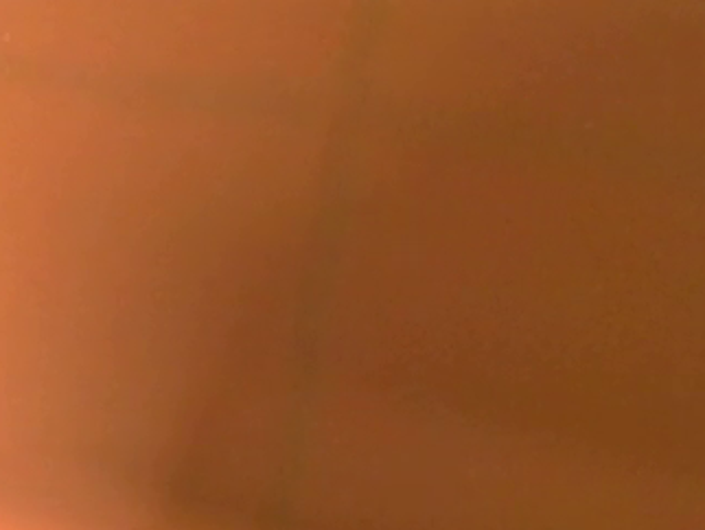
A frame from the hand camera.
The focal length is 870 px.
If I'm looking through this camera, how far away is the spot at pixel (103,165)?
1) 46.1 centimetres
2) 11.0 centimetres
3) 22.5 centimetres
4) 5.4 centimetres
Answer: 2
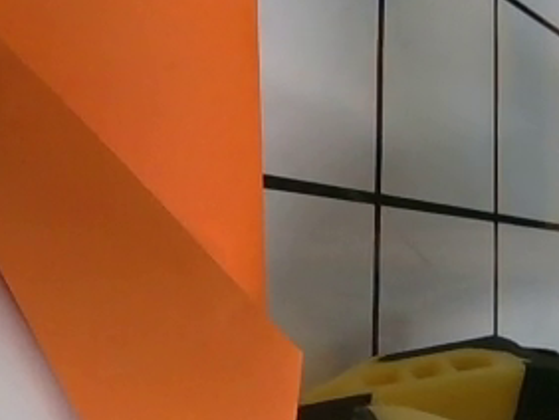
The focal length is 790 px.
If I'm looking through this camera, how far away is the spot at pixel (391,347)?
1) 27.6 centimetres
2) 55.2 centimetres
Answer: 1
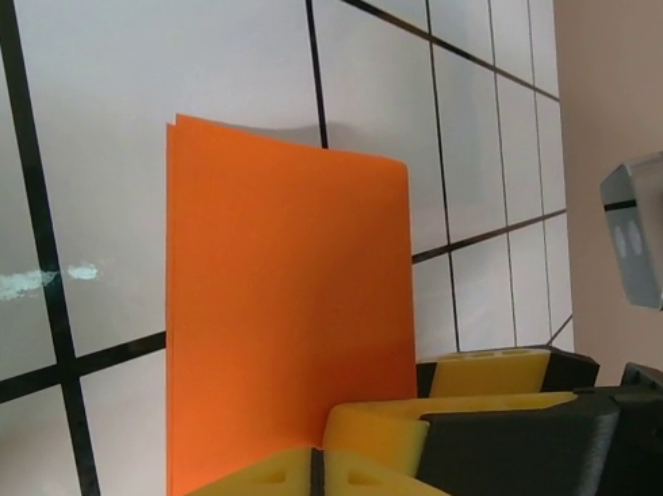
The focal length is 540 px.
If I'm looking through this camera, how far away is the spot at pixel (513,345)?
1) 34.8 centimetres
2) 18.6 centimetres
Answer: 1
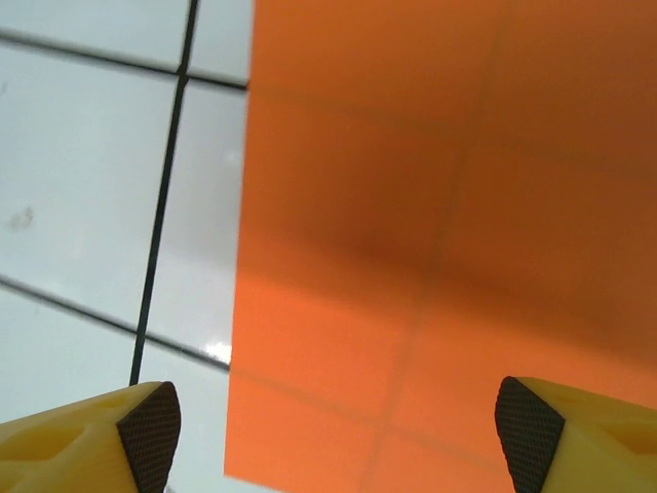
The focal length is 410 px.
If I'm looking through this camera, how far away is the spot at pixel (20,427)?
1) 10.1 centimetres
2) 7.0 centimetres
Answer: 2
